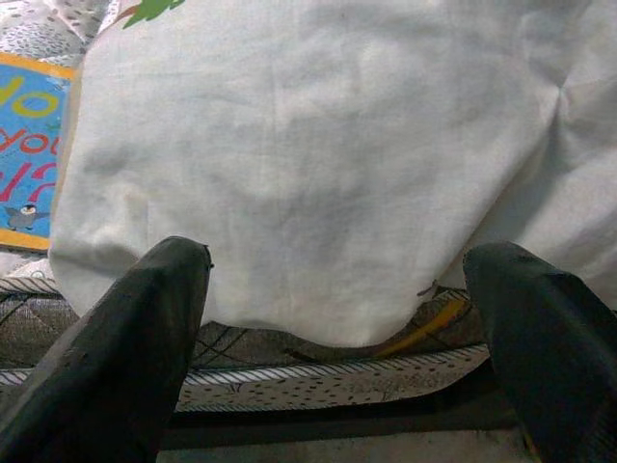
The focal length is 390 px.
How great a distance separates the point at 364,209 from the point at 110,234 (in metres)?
0.13

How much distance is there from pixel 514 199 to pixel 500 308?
113 millimetres

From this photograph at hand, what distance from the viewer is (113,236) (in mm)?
197

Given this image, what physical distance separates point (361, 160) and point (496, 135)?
0.192 ft

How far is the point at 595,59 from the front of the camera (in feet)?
0.53

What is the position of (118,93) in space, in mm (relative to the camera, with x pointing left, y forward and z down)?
(92, 189, -65)

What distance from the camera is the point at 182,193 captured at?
7.35 inches

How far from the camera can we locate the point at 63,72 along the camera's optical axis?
1.151 ft

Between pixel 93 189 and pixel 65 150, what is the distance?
1.13 inches

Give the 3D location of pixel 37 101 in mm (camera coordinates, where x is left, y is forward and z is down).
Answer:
(223, 322, -104)

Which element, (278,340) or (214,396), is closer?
(278,340)

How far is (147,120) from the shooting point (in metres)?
0.19

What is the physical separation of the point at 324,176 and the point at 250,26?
7.6cm

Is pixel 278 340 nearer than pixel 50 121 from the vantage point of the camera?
Yes

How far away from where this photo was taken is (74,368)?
55mm

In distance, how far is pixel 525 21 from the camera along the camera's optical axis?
0.527 feet

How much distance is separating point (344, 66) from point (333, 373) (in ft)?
0.71

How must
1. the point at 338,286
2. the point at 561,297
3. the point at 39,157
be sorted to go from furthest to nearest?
the point at 39,157 → the point at 338,286 → the point at 561,297

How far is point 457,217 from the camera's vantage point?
17.9 cm

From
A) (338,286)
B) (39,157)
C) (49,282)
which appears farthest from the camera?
(39,157)

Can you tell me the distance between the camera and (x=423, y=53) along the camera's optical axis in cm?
16.3

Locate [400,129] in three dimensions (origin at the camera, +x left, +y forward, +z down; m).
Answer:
(-0.039, 0.170, -0.043)

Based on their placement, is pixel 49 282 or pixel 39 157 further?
pixel 39 157
